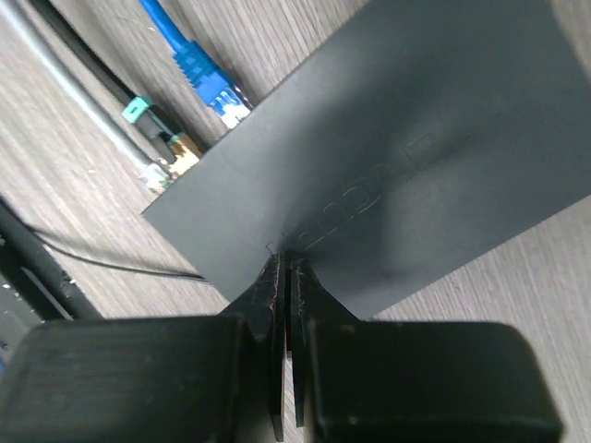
[request] How do the spot at pixel column 6, row 276 and the spot at pixel column 474, row 137 compare, which is closer to the camera?
[reply] The spot at pixel column 474, row 137
[request] Of the spot at pixel column 86, row 218 and the spot at pixel column 514, row 89, which sits deeper in the scene?
[reply] The spot at pixel column 86, row 218
[request] Please give distance of the spot at pixel column 514, row 89 from the spot at pixel column 373, row 96. I need it in metres.
[reply] 0.044 meters
[request] Would the spot at pixel column 423, row 330 be more than 0.02 meters from the camera in this shot? (yes/no)
[reply] Yes
[request] Need depth of the spot at pixel column 373, row 96 from the camera. I need it in metres.
[reply] 0.121 meters
[request] From the viewpoint of this shot, is the spot at pixel column 410, row 118 under 0.06 meters away? (yes/no)
[reply] No
[request] Tell me the distance between the spot at pixel column 86, row 218 and the spot at pixel column 410, row 118. I need it in metres.
[reply] 0.168 meters
[request] What's the as-the-crow-flies distance from the spot at pixel column 423, row 330 to the spot at pixel column 6, row 276, in metres?
[reply] 0.263 meters
